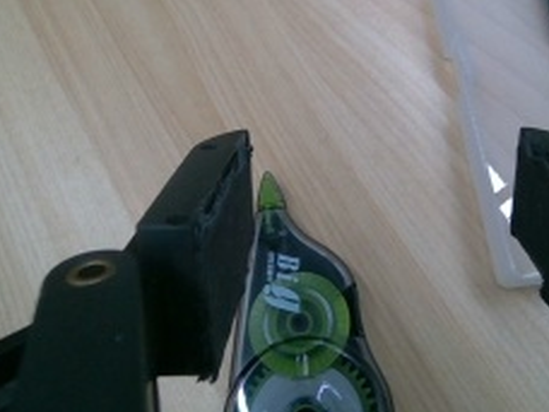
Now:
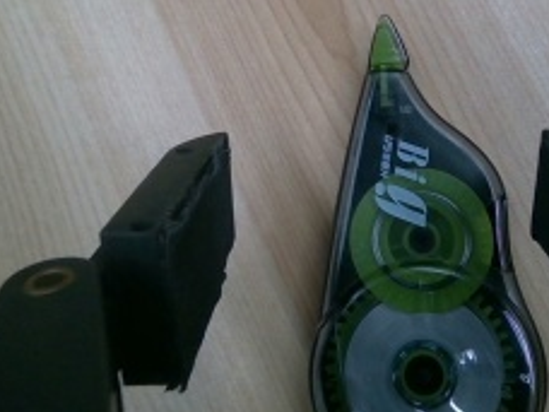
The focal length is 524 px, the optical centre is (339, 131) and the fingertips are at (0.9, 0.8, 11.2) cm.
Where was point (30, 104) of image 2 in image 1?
[18, 262]
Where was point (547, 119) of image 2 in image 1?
[388, 229]
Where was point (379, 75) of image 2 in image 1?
[264, 212]
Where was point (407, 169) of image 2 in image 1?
[285, 274]
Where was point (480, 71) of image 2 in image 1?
[339, 201]
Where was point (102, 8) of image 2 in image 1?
[73, 187]
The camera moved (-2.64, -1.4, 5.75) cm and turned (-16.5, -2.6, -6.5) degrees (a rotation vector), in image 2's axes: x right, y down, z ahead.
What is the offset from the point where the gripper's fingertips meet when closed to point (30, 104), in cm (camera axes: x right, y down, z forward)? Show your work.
In image 1: (18, 262)
Lens distortion: small
Corrected for the turn = (18, 262) rotated by (16.5, 2.6, 6.5) degrees = (52, 73)
Shift in y = 73 − 104 = -31 px
Pixels from centre = 73 − 131 = -58 px
Depth = (focal length × move down − pixels from centre × move ahead) ÷ shift = (524 × (-1.4) − (-58) × 5.75) ÷ (-31) = (-733.6 − (-333.5)) ÷ (-31) = -400.1 ÷ (-31) = 12.9 cm
Right of the camera = (x − centre x) × depth ÷ focal length = (30 − 339) × 12.9 ÷ 524 = -7.6 cm
Down from the camera = (y − centre y) × depth ÷ focal length = (104 − 131) × 12.9 ÷ 524 = -0.7 cm
Offset = (right, down, depth) − fingertips = (-7.6, -0.7, 12.9) − (0.9, 0.8, 11.2) = (-8.5, -1.5, 1.7) cm
Is that point where the fingertips would close? no
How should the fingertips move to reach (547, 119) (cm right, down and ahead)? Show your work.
In image 1: (388, 229)
Lens distortion: small
Corrected for the turn = (388, 229) rotated by (16.5, 2.6, 6.5) degrees = (409, 83)
Shift in x = 409 − 547 = -138 px
Pixels from centre = 409 − 339 = 70 px
Depth = (focal length × move right − pixels from centre × move ahead) ÷ shift = (524 × (-2.64) − 70 × 5.75) ÷ (-138) = (-1383.36 − 402.5) ÷ (-138) = -1785.86 ÷ (-138) = 12.9 cm
Right of the camera = (x − centre x) × depth ÷ focal length = (547 − 339) × 12.9 ÷ 524 = 5.1 cm
Down from the camera = (y − centre y) × depth ÷ focal length = (119 − 131) × 12.9 ÷ 524 = -0.3 cm
Offset = (right, down, depth) − fingertips = (5.1, -0.3, 12.9) − (0.9, 0.8, 11.2) = (4.2, -1.1, 1.7) cm
Is that point where the fingertips would close? no
